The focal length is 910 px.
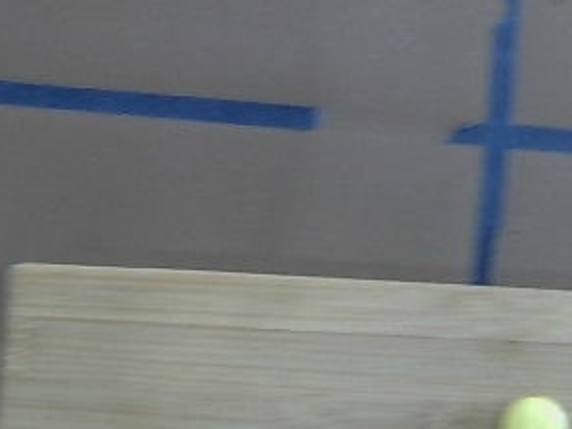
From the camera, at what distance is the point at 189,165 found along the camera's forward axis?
1.210ft

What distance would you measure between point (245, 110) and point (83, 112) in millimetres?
67

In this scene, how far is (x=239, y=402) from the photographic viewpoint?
13.94 inches

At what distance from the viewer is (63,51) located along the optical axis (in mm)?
363

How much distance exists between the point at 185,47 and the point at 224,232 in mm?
77

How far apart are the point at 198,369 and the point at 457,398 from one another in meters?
0.098

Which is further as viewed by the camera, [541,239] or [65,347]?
[541,239]

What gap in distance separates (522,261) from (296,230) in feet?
0.296

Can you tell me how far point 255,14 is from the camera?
1.218 ft

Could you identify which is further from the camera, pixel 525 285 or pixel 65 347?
pixel 525 285

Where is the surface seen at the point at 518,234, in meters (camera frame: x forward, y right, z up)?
(0.382, 0.092, -0.007)

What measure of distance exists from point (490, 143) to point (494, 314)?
0.225 feet

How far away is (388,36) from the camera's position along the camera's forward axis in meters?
0.377

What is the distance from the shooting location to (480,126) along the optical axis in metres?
0.380

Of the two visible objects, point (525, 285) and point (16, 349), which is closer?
point (16, 349)

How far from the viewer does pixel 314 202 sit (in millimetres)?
374

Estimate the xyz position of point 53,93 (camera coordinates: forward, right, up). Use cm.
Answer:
(36.3, -9.5, 5.0)

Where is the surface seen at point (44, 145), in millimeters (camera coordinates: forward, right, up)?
(363, -99, 28)

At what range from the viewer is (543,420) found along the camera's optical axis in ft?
1.173

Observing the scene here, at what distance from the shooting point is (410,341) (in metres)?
0.360

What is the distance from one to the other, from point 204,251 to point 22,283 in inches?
2.90
